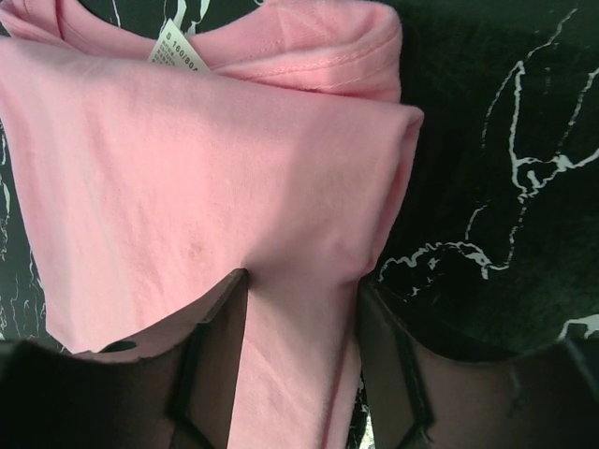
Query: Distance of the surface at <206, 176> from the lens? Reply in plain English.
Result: Maybe 146 mm.
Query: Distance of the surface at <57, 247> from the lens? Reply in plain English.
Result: Maybe 232 mm.
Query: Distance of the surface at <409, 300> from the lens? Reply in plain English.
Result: Maybe 143 mm.
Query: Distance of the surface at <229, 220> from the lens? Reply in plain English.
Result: Maybe 146 mm.
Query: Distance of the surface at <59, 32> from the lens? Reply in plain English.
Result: Maybe 205 mm.
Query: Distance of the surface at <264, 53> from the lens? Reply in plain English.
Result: Maybe 141 mm.
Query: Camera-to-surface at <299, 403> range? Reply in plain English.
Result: Maybe 147 mm.
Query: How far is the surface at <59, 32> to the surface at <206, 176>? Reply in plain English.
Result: My estimate is 146 mm.
